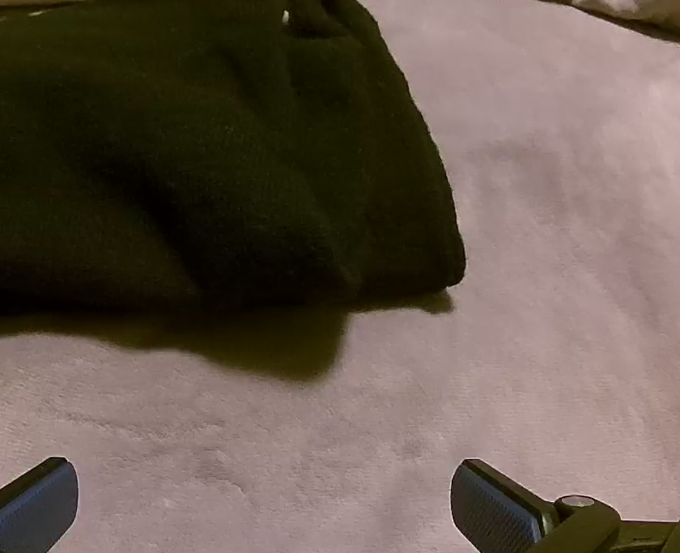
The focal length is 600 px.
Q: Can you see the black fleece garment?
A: yep
